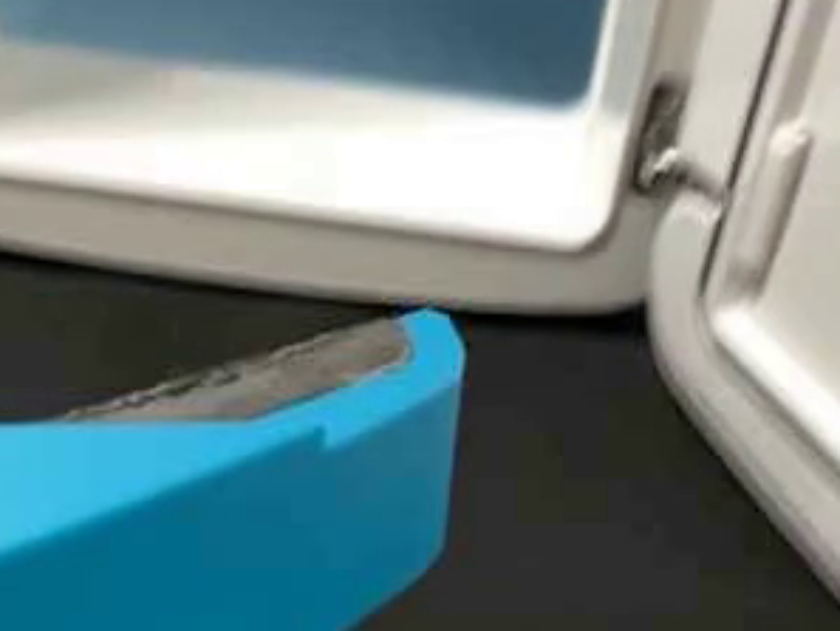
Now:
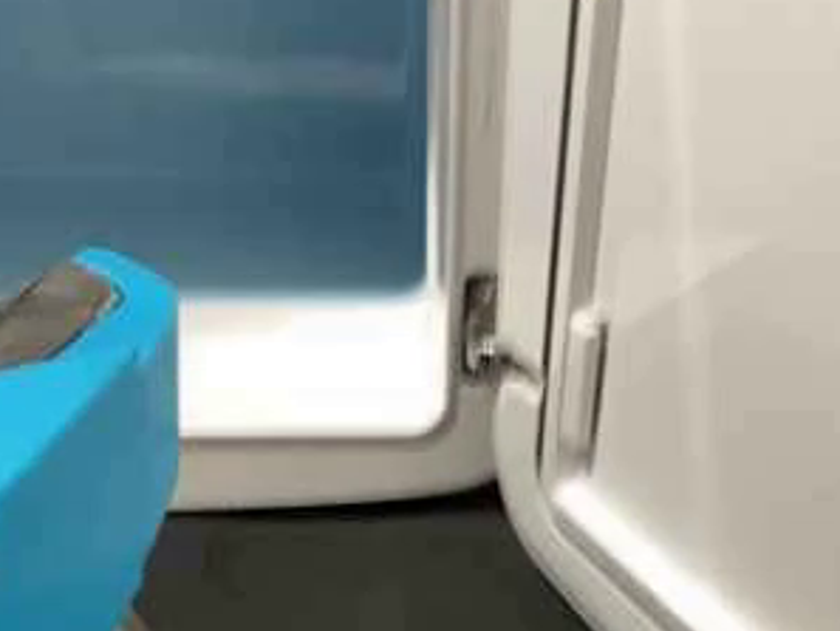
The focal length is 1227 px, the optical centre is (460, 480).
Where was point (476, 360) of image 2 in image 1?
[649, 175]
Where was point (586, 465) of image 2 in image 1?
[755, 293]
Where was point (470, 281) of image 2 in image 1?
[658, 89]
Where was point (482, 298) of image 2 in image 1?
[665, 111]
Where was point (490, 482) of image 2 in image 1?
[639, 305]
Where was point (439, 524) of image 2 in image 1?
[571, 345]
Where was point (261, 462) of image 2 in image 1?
[411, 253]
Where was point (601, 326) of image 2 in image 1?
[805, 142]
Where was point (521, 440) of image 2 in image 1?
[685, 262]
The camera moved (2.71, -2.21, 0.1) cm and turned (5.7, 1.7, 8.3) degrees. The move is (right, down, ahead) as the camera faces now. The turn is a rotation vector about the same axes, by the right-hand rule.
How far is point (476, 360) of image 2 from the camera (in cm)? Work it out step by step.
Match in image 1: (649, 175)
Lens distortion: small
With the camera's turn undone = (649, 175) rotated by (-5.7, -1.7, -8.3) degrees = (572, 282)
Parallax in x = 572 - 476 = 96 px
Pixels from centre = 572 - 460 = 112 px
Depth = (focal length × move right - pixels from centre × move ahead) / parallax = (1227 × 2.71 - 112 × 0.1) / 96 = (3325.17 - 11.2) / 96 = 3313.97 / 96 = 34.5 cm
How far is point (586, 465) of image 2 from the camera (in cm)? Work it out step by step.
Match in image 1: (755, 293)
Lens distortion: small
With the camera's turn undone = (755, 293) rotated by (-5.7, -1.7, -8.3) degrees = (693, 380)
Parallax in x = 693 - 586 = 107 px
Pixels from centre = 693 - 460 = 233 px
Depth = (focal length × move right - pixels from centre × move ahead) / parallax = (1227 × 2.71 - 233 × 0.1) / 107 = (3325.17 - 23.3) / 107 = 3301.87 / 107 = 30.9 cm
